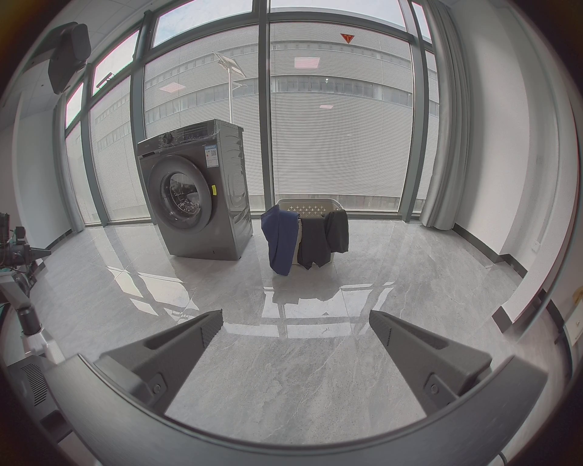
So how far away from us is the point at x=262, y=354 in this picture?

50.3 cm

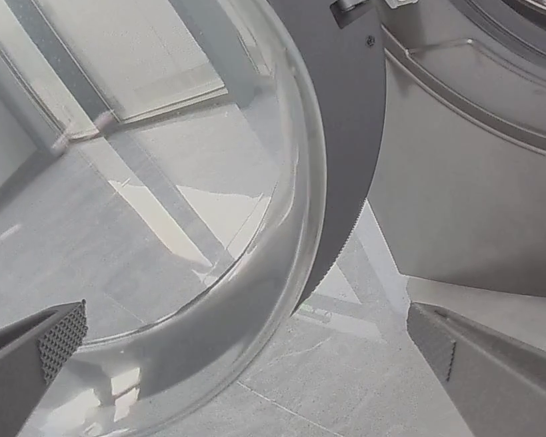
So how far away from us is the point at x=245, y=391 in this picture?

53.3 cm

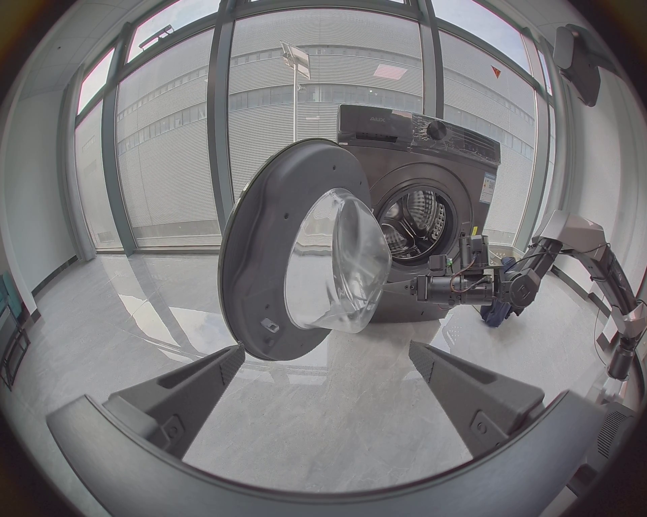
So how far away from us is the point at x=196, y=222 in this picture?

129.5 cm

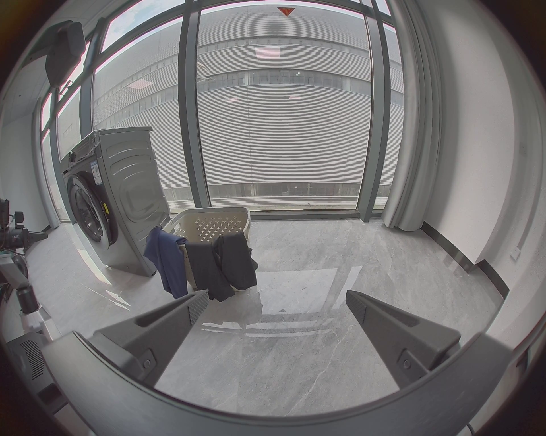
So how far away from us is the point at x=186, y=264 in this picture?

55.0 cm

